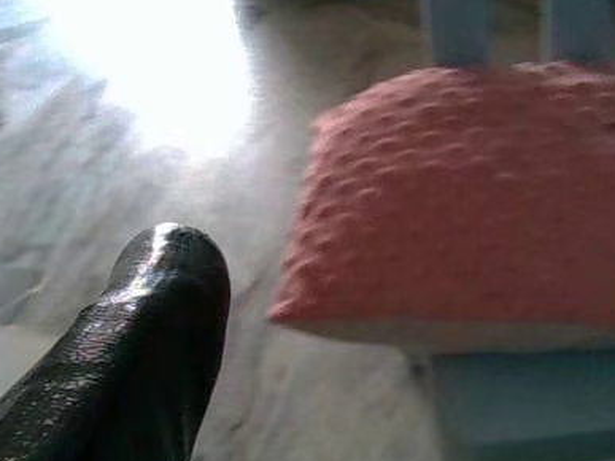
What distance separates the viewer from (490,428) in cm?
36.0

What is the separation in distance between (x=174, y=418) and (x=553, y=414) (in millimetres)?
325

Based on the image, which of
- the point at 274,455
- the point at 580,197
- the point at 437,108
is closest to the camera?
the point at 580,197

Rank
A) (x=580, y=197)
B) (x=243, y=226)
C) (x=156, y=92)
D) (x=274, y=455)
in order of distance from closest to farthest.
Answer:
(x=580, y=197), (x=274, y=455), (x=243, y=226), (x=156, y=92)

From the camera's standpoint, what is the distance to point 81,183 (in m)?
1.074

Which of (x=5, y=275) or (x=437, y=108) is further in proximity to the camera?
(x=5, y=275)

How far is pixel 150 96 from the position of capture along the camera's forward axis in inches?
48.17

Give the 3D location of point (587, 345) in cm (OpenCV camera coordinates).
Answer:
(15.8, 6.5, 35.0)

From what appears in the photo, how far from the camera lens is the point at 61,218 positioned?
1024 millimetres

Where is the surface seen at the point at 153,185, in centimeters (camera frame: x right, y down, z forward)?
(-23.3, -6.8, 103.9)

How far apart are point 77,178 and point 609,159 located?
89.9 centimetres

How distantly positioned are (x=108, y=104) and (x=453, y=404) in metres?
1.018

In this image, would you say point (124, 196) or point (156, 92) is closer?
point (124, 196)

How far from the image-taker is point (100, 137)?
1.155 meters

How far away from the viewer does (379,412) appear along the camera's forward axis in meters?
0.703

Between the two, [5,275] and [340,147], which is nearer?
[340,147]

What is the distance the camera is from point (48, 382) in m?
0.068

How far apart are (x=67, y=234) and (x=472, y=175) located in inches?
29.98

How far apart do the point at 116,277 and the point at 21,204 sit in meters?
1.059

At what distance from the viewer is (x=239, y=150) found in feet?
3.485

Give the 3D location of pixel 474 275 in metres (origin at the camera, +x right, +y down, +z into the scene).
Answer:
(0.093, 0.026, 0.354)

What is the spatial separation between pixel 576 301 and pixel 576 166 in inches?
3.39

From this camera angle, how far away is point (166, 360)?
7.9 centimetres
